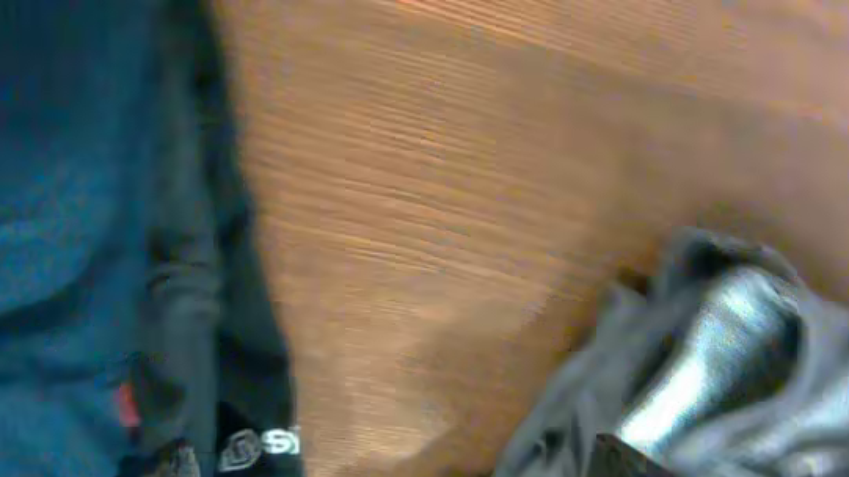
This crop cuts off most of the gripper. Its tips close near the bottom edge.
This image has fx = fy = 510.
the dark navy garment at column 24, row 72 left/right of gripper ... left
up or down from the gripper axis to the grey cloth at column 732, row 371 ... down
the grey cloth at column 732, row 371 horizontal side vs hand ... right
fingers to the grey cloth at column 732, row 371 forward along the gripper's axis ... 0.089 m
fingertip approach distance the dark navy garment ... 0.088 m
